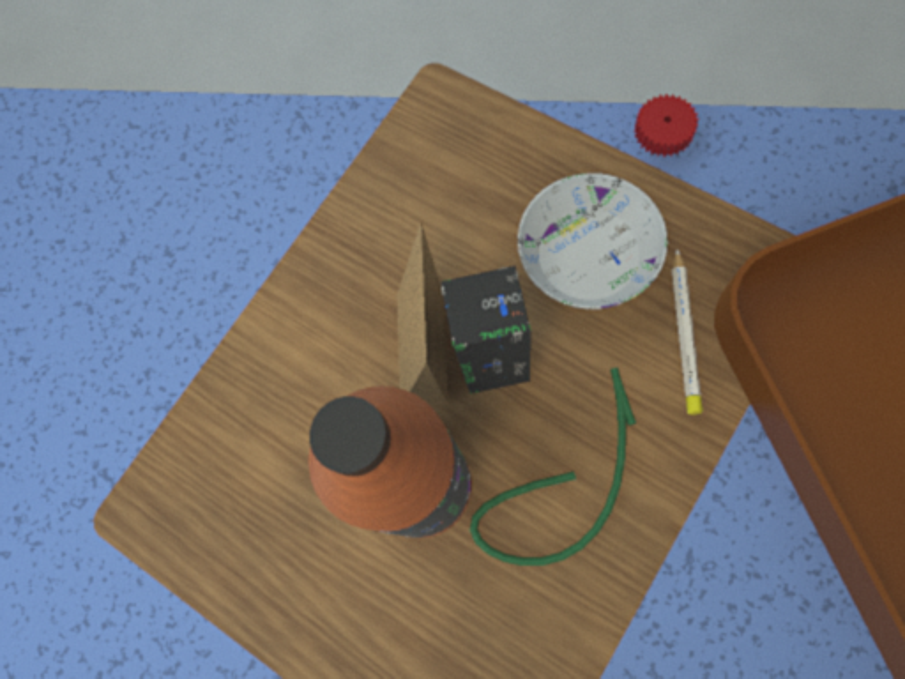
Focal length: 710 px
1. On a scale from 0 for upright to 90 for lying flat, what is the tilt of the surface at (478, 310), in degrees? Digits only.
90
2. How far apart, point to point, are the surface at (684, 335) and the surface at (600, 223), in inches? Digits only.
3.9
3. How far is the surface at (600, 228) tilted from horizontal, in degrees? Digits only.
0
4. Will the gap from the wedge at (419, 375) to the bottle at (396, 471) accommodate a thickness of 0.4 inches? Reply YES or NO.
YES
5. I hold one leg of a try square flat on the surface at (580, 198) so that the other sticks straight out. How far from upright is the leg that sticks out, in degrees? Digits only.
55
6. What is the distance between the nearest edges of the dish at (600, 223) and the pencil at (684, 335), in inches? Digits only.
0.8
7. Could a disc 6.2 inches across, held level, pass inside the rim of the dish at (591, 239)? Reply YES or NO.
NO
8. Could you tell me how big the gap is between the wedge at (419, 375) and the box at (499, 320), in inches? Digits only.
0.4
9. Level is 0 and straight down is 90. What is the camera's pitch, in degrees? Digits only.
72
